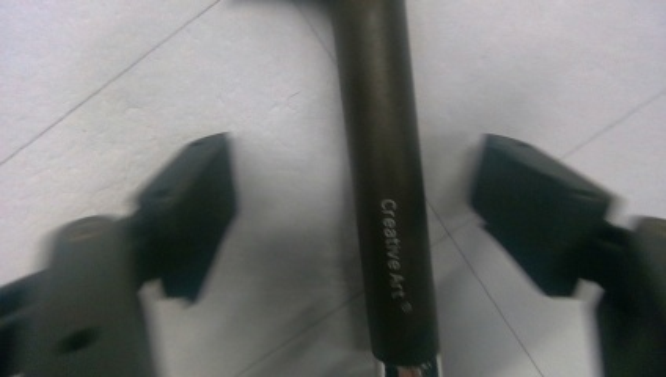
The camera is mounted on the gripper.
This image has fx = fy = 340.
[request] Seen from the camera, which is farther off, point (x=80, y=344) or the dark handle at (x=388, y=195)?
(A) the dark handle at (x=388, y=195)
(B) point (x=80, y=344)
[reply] A
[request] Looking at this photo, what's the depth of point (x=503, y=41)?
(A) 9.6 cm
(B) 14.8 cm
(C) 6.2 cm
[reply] A
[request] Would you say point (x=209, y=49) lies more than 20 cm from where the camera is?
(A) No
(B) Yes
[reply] A
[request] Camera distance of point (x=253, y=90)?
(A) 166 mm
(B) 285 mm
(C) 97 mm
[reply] C
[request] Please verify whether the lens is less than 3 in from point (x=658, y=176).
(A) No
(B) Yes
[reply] A
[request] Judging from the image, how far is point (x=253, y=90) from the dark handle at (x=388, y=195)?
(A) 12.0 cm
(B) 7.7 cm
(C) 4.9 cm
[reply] C
